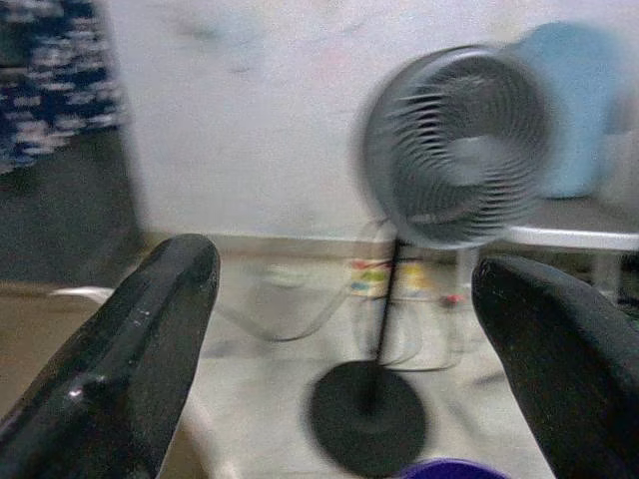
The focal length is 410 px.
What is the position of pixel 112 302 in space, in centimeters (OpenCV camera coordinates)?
(-3.4, 1.0, 6.7)

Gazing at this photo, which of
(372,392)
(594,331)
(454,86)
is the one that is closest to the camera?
(594,331)

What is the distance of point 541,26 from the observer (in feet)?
3.360

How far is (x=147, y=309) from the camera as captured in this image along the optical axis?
0.065m

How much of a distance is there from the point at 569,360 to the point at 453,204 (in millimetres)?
475

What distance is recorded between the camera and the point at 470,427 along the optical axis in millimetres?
896

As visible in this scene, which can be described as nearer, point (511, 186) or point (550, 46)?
point (511, 186)

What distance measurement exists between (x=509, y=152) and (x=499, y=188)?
0.046m

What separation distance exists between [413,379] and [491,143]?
26.51 inches

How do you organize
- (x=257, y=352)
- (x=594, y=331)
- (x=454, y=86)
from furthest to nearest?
(x=257, y=352)
(x=454, y=86)
(x=594, y=331)

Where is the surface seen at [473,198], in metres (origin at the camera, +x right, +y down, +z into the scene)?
(0.196, -0.056, 0.521)

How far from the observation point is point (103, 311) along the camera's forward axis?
0.213 feet

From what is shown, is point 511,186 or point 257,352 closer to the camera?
point 511,186

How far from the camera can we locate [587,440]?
64mm

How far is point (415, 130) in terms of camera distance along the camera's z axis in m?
0.470

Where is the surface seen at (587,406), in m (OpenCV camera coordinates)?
(0.042, 0.026, 0.063)

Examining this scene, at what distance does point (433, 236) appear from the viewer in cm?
53.1

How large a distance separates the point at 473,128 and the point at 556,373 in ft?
1.521

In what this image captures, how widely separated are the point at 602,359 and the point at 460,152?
1.514 feet

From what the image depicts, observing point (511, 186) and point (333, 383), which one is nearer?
point (511, 186)

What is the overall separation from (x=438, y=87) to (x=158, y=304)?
45.9 cm

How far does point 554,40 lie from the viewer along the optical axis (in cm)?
99.4

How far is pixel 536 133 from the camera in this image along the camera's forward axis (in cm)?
50.2
